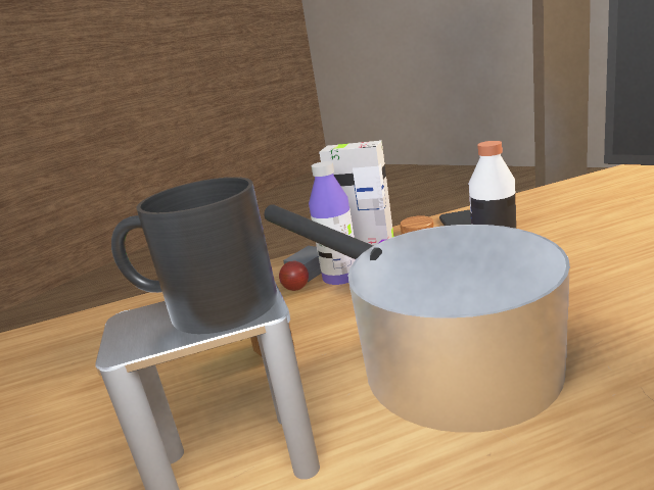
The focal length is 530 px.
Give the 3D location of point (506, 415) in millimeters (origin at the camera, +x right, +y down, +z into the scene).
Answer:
(151, 144, 442)

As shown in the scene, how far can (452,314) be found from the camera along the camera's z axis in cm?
62.0

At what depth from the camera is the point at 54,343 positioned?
0.729m

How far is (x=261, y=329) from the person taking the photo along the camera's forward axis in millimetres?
378

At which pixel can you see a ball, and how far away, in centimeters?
[293, 276], 73.5 centimeters

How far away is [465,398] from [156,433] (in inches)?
9.62

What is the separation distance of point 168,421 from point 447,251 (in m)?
0.338

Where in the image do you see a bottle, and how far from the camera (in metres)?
[332, 215], 0.717 metres

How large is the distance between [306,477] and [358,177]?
479mm

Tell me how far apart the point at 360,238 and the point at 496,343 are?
1.468ft

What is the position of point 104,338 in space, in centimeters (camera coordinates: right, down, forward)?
(-16.8, 7.1, 39.8)

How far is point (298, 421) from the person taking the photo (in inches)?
16.14

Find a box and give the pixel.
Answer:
(363, 187)

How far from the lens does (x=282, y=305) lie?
40.0cm

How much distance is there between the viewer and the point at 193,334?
1.251 ft

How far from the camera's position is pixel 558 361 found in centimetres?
45.4

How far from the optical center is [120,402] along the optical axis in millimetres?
365

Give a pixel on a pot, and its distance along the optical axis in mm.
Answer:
(456,351), 417 mm
